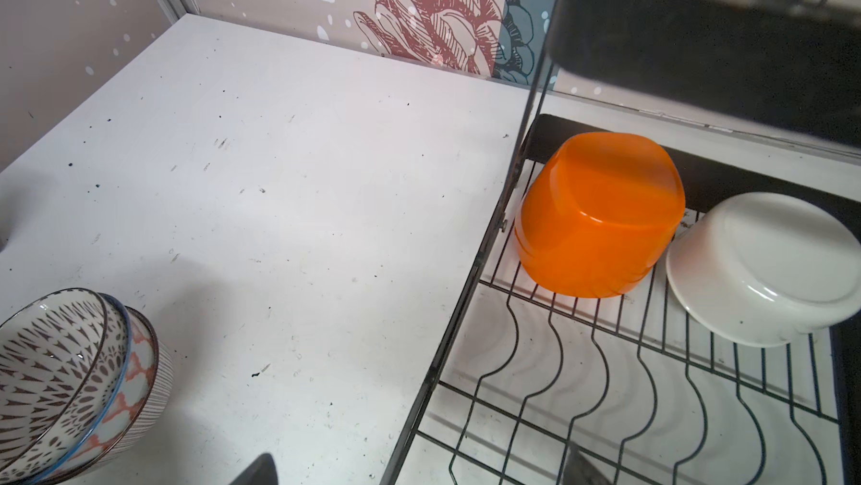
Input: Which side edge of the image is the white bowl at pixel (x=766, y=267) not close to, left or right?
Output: Left
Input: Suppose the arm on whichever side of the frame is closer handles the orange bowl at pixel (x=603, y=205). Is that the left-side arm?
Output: No
